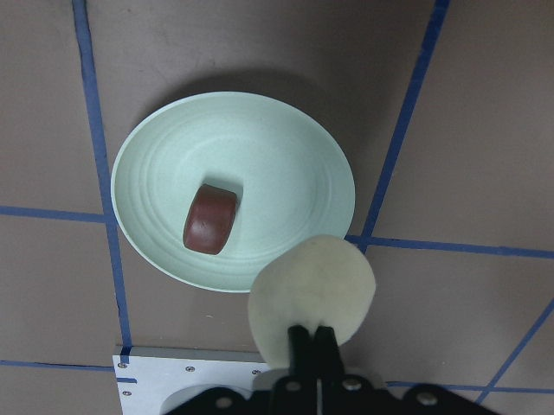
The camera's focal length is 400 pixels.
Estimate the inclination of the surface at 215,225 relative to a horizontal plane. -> 26°
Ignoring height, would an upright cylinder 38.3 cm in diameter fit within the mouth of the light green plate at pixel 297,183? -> no
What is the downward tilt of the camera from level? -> 54°
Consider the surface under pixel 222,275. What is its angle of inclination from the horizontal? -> 49°
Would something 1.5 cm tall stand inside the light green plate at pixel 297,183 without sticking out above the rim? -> yes
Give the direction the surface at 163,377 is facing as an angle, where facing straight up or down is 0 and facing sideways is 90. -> 1°
